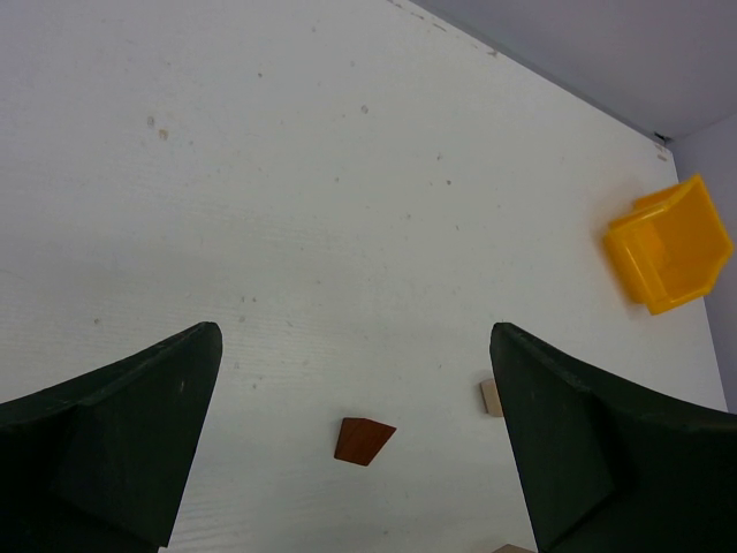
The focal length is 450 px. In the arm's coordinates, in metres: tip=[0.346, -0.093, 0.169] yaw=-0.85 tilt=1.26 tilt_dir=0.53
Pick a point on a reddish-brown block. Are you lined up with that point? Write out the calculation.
Reddish-brown block: at (362, 438)
Where the gripper would land if lowered vertically: (221, 400)
Offset right in the image: about 0.100 m
Offset up in the image: about -0.021 m
Image right, in the arm's axes = (cos(yaw), sin(yaw)) = (cos(-0.85), sin(-0.85)) = (0.660, -0.751)
Image up, in the arm's axes = (-sin(yaw), cos(yaw)) = (0.751, 0.660)
Move = offset right * image right + offset up * image up = 0.100 * (0.660, -0.751) + (-0.021) * (0.751, 0.660) = (0.050, -0.089) m
Target = tip + move = (0.346, -0.093) + (0.050, -0.089) = (0.396, -0.182) m
Length of the move = sqrt(0.050^2 + (-0.089)^2) = 0.102 m
Lined up (within 0.02 m)? 0.102 >= 0.02, so no
